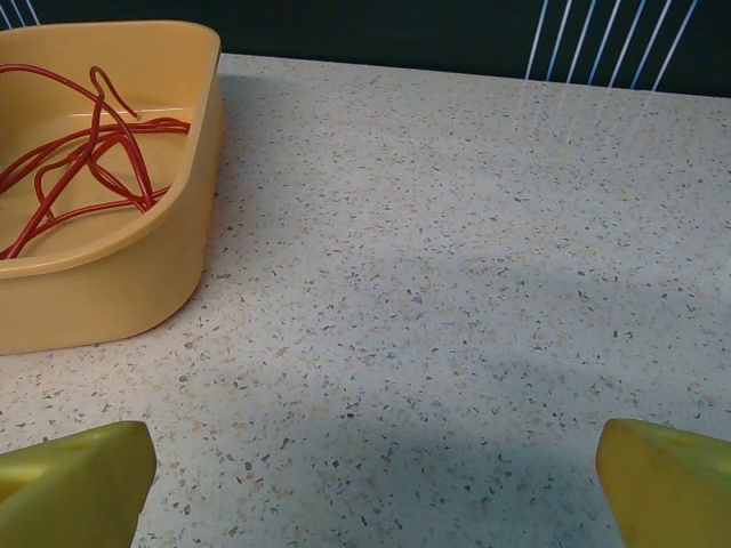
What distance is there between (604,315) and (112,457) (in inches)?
8.37

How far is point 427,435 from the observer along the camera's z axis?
0.177 metres

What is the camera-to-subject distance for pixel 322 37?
41.8cm

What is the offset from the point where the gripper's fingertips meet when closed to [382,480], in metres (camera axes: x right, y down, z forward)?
(0.004, 0.040, 0.072)

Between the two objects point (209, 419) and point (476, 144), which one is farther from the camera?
point (476, 144)

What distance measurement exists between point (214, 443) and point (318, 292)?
8.6 centimetres

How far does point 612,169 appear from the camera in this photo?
0.997ft

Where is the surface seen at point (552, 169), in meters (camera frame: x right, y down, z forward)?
(0.126, -0.074, 0.303)

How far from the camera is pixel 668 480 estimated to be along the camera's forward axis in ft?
0.239

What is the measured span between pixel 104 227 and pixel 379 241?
0.156 m

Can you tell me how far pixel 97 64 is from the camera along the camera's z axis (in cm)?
31.8

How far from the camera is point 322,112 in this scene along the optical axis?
1.171 feet

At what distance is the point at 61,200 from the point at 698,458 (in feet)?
1.052

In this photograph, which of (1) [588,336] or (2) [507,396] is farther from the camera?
(1) [588,336]

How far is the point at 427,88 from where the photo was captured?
0.388m

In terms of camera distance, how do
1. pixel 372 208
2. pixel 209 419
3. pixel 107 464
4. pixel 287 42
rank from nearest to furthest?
pixel 107 464 → pixel 209 419 → pixel 372 208 → pixel 287 42

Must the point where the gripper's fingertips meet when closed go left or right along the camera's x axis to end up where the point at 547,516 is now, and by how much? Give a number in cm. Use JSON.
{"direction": "right", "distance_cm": 6.2}

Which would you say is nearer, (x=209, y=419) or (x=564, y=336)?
(x=209, y=419)

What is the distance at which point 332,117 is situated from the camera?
1.156 ft

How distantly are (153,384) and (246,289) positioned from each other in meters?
0.062

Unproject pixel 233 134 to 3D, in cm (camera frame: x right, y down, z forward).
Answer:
(-10.0, -10.8, 33.4)

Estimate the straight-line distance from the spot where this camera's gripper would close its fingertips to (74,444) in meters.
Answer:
0.056

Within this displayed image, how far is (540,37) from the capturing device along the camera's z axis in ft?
1.255

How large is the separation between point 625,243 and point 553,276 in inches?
2.17

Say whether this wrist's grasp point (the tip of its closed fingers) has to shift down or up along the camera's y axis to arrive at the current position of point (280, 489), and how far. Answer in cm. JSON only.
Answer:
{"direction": "down", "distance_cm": 4.2}

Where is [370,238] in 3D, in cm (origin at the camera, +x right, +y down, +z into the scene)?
(0.2, -2.3, 25.5)

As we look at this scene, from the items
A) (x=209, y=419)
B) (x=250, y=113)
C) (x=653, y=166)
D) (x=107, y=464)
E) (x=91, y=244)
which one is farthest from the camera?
(x=250, y=113)
